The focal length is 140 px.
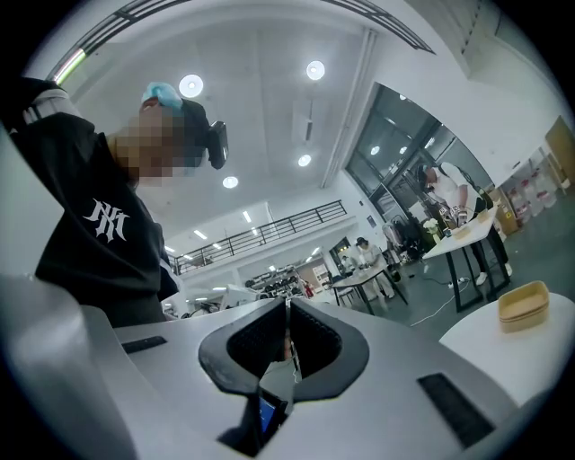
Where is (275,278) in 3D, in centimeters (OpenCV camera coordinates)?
(-45.8, 163.6, 474.4)

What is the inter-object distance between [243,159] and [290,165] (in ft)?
6.173

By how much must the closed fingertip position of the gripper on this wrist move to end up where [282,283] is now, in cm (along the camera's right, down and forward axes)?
(-19.3, 174.7, 462.7)

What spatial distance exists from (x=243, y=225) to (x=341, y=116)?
565.0 cm

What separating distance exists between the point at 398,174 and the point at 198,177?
249.90 inches

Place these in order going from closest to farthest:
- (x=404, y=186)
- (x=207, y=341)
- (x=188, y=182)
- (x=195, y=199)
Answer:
1. (x=207, y=341)
2. (x=404, y=186)
3. (x=188, y=182)
4. (x=195, y=199)

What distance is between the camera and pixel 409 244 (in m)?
3.253

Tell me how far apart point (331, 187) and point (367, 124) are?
10.530ft

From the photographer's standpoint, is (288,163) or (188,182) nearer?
(188,182)

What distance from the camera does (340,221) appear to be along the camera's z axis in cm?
544.6

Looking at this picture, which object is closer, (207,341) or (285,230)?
(207,341)

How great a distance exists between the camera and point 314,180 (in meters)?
6.097

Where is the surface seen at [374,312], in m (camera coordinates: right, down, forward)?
(1.524, 1.396, 1.981)

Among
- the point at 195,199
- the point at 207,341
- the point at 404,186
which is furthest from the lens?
the point at 195,199

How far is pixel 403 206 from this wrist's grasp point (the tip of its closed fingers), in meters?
5.004

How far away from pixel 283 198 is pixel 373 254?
182.86 inches

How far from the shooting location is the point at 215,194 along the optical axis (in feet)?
15.621

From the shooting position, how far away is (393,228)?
11.818 feet

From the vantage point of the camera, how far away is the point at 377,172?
3962 millimetres

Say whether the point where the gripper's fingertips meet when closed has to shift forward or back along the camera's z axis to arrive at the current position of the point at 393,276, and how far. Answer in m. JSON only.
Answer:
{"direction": "forward", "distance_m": 2.343}

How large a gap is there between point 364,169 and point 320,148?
6.078 ft

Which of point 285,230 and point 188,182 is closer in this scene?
point 188,182

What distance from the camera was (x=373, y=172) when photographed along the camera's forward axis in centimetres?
414.1

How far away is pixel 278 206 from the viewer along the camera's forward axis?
6.052m

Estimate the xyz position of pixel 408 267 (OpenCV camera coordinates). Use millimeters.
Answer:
(3350, 943, 3014)

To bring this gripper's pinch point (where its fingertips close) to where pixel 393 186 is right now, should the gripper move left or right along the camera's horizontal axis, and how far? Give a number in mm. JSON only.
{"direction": "right", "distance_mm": 3355}

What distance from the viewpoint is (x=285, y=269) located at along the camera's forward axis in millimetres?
4887
